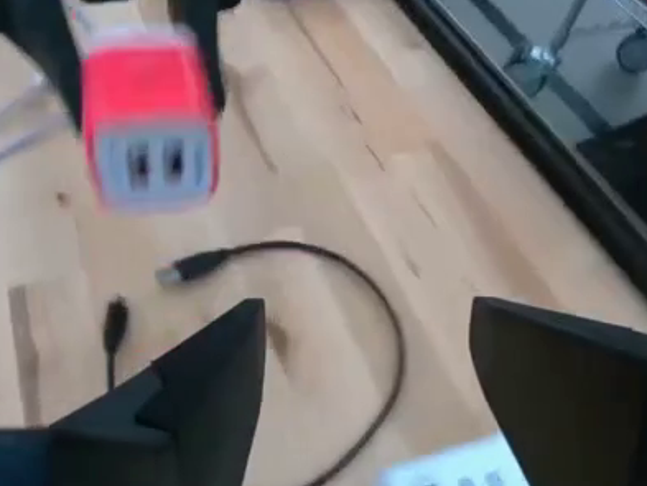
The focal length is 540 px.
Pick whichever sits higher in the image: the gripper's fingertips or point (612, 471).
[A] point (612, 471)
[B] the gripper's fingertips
[B] the gripper's fingertips
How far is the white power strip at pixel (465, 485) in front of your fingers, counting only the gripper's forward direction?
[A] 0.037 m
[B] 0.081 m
[B] 0.081 m
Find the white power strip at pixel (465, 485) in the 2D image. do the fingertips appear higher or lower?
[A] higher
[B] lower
[A] higher
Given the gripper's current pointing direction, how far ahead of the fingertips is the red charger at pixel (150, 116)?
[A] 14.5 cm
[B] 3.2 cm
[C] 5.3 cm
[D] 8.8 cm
[B] 3.2 cm
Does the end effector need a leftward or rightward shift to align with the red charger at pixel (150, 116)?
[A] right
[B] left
[B] left
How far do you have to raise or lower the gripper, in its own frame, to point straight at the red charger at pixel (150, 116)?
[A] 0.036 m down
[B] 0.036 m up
[B] 0.036 m up
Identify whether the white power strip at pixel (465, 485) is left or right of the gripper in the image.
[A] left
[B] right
[B] right
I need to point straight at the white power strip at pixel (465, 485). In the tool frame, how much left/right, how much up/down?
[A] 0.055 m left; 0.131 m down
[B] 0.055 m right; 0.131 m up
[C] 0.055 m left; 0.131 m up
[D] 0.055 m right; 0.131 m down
[D] 0.055 m right; 0.131 m down
